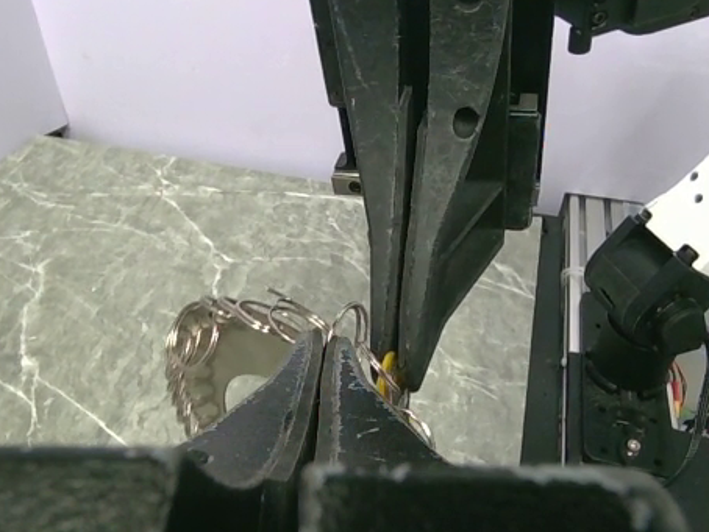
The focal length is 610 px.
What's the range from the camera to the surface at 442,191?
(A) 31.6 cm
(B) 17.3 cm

B

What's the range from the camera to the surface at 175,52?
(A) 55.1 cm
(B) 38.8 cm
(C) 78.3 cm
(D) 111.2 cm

C

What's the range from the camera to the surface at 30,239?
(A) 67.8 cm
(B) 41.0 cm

A

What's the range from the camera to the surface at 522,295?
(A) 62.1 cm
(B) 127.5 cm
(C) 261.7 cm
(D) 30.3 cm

A

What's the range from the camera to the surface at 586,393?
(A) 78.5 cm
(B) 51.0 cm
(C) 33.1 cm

B

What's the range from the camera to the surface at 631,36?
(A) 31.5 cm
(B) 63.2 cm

B

